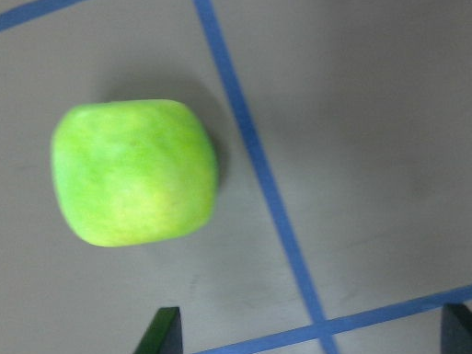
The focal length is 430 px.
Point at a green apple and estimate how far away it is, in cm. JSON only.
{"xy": [135, 168], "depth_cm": 19.2}
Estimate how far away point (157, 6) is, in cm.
24.5
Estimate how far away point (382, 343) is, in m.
0.272
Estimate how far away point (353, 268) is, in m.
0.265
